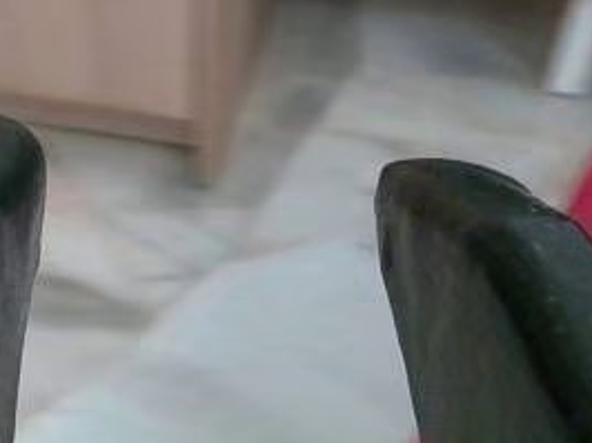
How much extra depth does the surface at <123, 72> have over the surface at <537, 230>? Measure in millimetres. 765 millimetres
Out of the surface at <123, 185> and the surface at <464, 228>, which is closer in? the surface at <464, 228>
farther from camera: the surface at <319, 392> or the surface at <281, 116>? the surface at <281, 116>
Less than 200 millimetres from the camera: is that where the surface at <512, 212> is? yes
